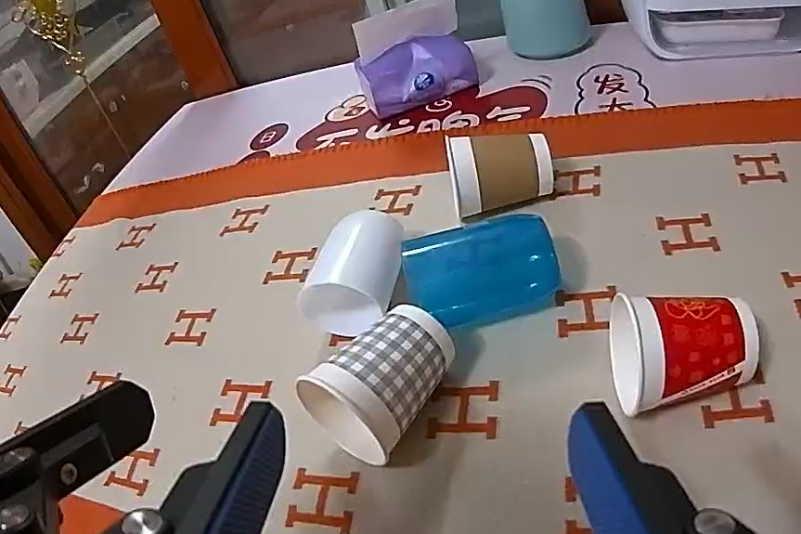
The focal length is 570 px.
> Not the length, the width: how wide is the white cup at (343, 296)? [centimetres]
6.2
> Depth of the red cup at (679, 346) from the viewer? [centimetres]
27.6
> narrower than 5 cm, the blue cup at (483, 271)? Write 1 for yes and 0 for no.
0
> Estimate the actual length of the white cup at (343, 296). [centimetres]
9.9
